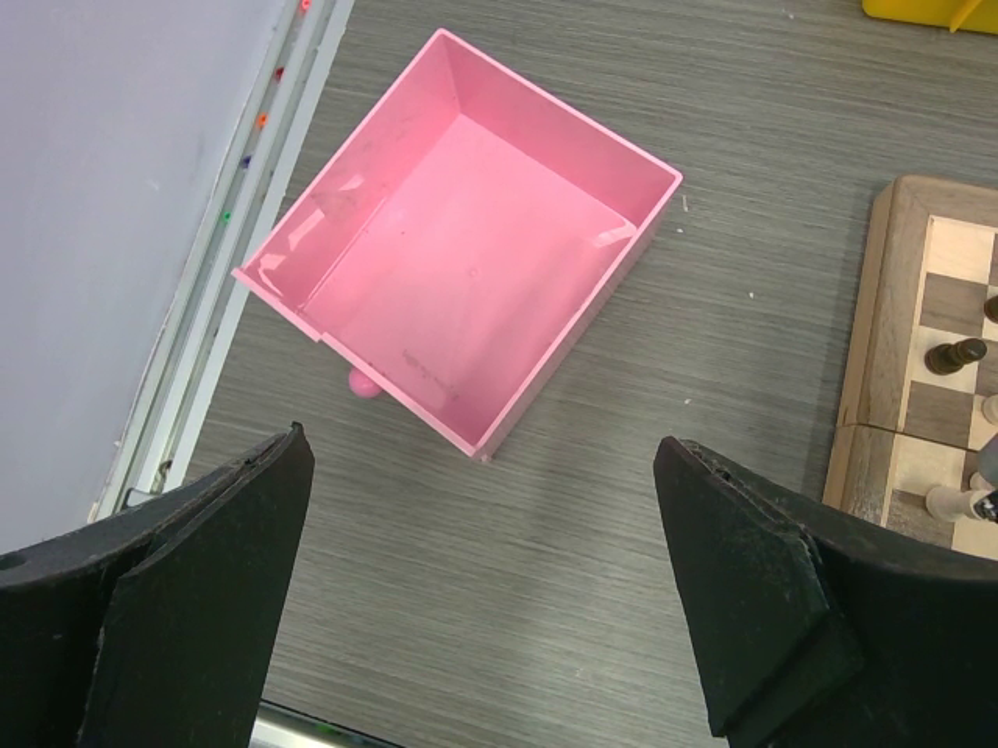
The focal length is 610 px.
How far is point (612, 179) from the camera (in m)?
0.33
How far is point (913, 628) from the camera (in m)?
0.06
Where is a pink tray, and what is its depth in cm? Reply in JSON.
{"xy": [554, 117], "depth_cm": 31.0}
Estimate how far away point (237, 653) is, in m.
0.11
